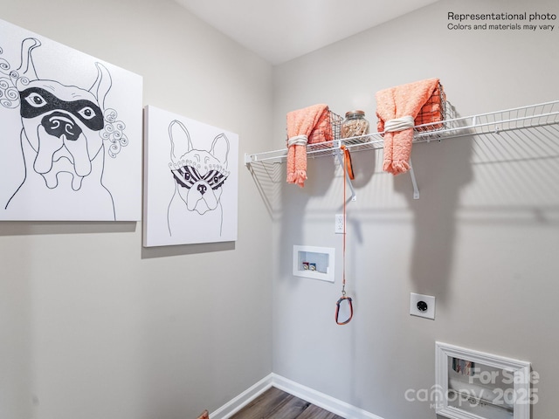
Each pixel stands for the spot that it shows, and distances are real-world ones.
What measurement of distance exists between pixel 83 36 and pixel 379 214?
5.43ft

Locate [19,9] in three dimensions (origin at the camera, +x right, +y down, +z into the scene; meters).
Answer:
(-0.94, -0.72, 1.03)

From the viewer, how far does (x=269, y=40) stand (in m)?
1.88

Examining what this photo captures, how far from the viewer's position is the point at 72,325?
115cm

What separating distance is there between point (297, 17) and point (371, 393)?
224cm

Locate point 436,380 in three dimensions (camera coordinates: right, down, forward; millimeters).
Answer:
(804, 876, 1461)

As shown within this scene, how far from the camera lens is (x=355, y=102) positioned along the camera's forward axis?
5.79 feet

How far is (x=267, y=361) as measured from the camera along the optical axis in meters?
2.09

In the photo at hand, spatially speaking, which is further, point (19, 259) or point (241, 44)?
point (241, 44)

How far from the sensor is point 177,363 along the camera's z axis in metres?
1.52

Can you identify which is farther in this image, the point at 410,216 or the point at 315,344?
the point at 315,344

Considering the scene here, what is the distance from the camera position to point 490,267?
1.35 metres

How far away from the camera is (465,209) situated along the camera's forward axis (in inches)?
55.5

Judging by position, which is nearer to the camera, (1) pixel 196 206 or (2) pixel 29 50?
(2) pixel 29 50

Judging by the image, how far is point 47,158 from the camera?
1068 millimetres

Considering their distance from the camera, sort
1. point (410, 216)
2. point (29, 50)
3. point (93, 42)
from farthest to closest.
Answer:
point (410, 216) → point (93, 42) → point (29, 50)

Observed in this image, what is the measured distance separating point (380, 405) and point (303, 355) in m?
0.54

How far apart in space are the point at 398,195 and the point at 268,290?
1136mm

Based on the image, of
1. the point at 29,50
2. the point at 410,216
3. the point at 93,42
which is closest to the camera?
the point at 29,50

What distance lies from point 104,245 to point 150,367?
66 cm

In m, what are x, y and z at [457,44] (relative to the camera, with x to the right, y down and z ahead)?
(0.90, -0.84, 1.44)

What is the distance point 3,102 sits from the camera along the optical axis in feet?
3.17

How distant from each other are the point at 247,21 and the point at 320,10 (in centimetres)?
43
